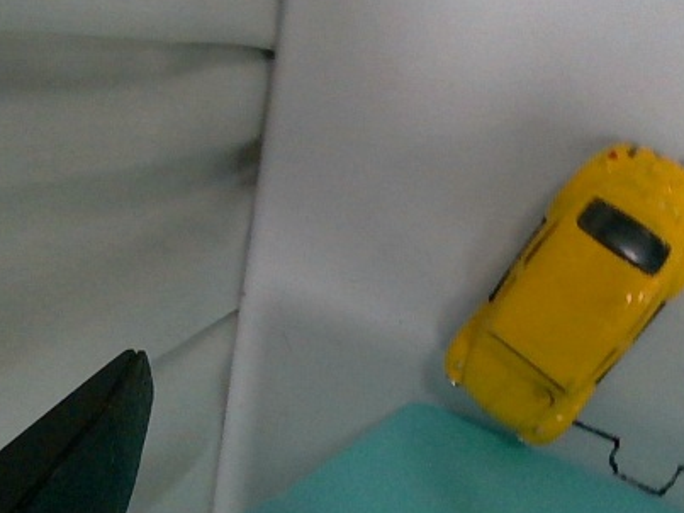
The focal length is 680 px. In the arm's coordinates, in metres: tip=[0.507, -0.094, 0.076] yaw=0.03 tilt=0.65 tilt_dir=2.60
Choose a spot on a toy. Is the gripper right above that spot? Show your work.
Toy: at (588, 289)
Going straight down, the gripper lands at: (584, 230)
Offset right in the image ~ 0.003 m
Offset up in the image ~ -0.016 m
Image right, in the arm's axes = (cos(yaw), sin(yaw)) = (cos(0.03), sin(0.03)) = (1.000, 0.030)
Image up, in the arm's axes = (-sin(yaw), cos(yaw)) = (-0.030, 1.000)
Move = offset right * image right + offset up * image up = 0.003 * (1.000, 0.030) + (-0.016) * (-0.030, 1.000) = (0.003, -0.016) m
Goal = tip + move = (0.507, -0.094) + (0.003, -0.016) = (0.510, -0.110) m
Length of the move = sqrt(0.003**2 + (-0.016)**2) = 0.016 m
Lined up (within 0.02 m)? 0.016 < 0.02, so yes
